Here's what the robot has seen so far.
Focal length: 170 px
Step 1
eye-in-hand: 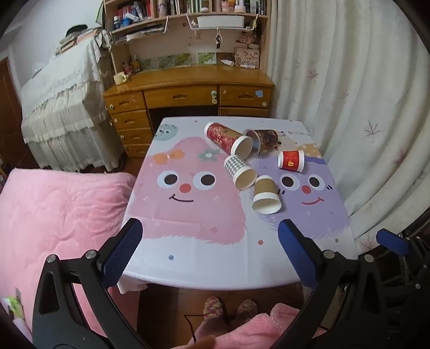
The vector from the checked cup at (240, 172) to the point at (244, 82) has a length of 0.794 metres.
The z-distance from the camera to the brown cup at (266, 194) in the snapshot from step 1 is 0.394 metres.
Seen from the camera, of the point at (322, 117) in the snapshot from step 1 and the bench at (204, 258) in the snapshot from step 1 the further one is the point at (322, 117) in the snapshot from step 1.
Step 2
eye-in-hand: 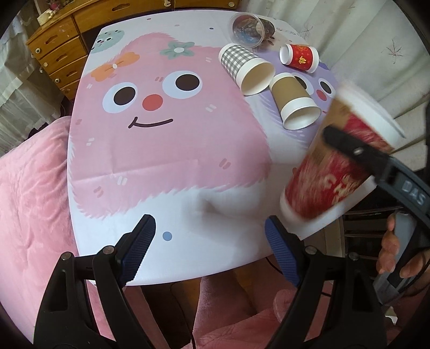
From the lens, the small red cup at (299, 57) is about 0.273 metres away.
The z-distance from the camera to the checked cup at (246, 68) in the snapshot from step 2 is 0.217 metres.
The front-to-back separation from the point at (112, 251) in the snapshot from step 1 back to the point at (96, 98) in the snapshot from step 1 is 1.008 metres.
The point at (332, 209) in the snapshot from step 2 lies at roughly 0.253 metres from the camera.
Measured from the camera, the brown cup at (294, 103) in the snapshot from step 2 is 0.214 metres away.
